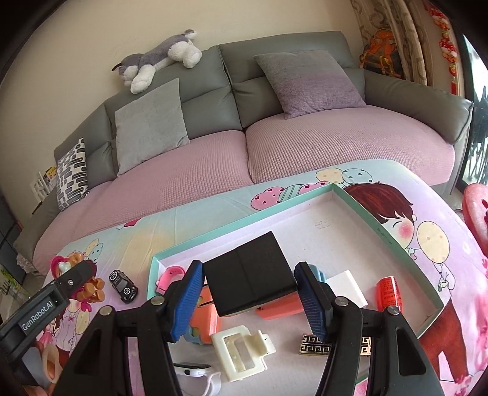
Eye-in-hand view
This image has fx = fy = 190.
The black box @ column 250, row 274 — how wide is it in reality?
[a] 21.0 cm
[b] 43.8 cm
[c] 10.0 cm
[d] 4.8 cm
[d] 4.8 cm
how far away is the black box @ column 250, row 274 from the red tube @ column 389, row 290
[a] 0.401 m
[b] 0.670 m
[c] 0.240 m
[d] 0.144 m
[d] 0.144 m
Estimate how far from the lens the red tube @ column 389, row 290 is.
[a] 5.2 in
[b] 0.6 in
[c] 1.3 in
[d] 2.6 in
[a] 5.2 in
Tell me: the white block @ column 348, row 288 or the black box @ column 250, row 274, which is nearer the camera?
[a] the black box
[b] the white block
[a] the black box
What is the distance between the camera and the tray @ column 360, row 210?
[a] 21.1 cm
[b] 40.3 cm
[a] 21.1 cm
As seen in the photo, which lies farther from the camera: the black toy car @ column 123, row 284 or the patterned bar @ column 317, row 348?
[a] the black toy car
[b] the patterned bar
[a] the black toy car
